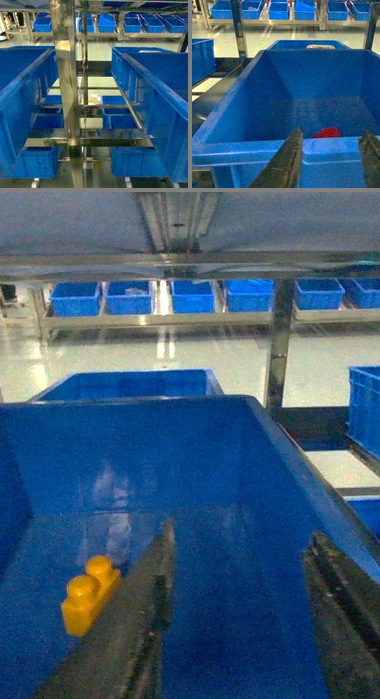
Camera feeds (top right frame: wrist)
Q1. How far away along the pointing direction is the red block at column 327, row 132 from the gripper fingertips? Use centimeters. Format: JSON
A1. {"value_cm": 26.3}

